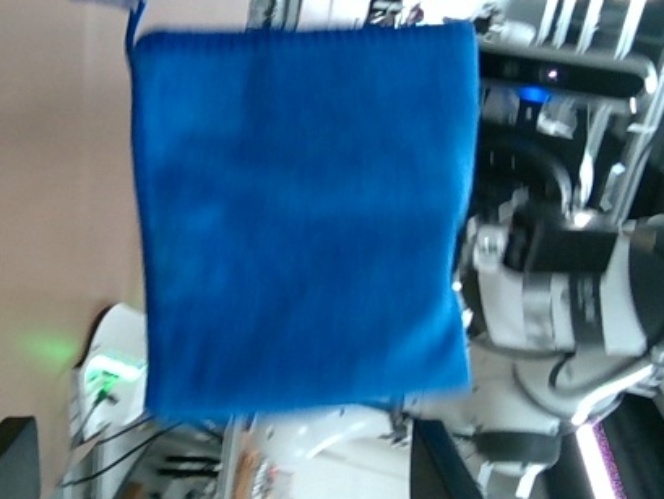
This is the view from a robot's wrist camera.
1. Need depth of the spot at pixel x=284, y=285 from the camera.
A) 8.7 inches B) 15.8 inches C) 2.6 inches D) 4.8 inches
A) 8.7 inches
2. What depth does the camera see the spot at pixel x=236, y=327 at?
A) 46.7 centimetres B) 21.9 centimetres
B) 21.9 centimetres
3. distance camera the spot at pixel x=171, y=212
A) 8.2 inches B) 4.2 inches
A) 8.2 inches
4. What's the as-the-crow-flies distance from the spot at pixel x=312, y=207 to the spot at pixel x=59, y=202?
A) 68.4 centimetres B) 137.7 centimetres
A) 68.4 centimetres
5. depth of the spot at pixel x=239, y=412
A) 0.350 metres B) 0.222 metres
B) 0.222 metres
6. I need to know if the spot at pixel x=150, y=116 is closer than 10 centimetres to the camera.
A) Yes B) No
B) No
